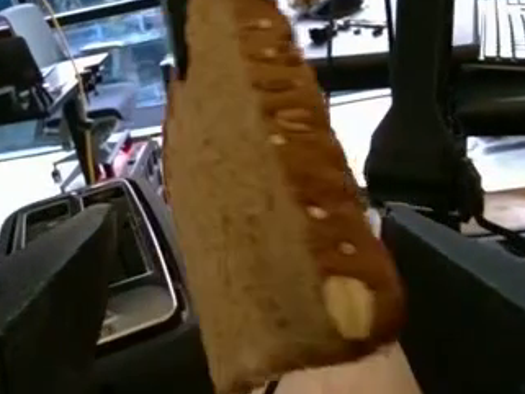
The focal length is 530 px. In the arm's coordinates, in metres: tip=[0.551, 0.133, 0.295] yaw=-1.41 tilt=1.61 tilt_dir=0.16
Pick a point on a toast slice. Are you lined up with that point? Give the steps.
Toast slice: at (293, 283)
Where the gripper would land if lowered straight down: (240, 223)
Gap right in the image ≈ 0.007 m
Gap up in the image ≈ -0.025 m
Image right, in the arm's axes = (cos(yaw), sin(yaw)) = (cos(-1.41), sin(-1.41)) = (0.160, -0.987)
Image up, in the arm's axes = (-sin(yaw), cos(yaw)) = (0.987, 0.160)
Move = gap right × image right + gap up × image up = 0.007 × (0.160, -0.987) + (-0.025) × (0.987, 0.160) = (-0.024, -0.011) m
Target = tip + move = (0.551, 0.133) + (-0.024, -0.011) = (0.527, 0.122) m
Length of the move = √((-0.024)² + (-0.011)²) = 0.026 m
Lined up (within 0.02 m)? 0.026 ≥ 0.02, so no
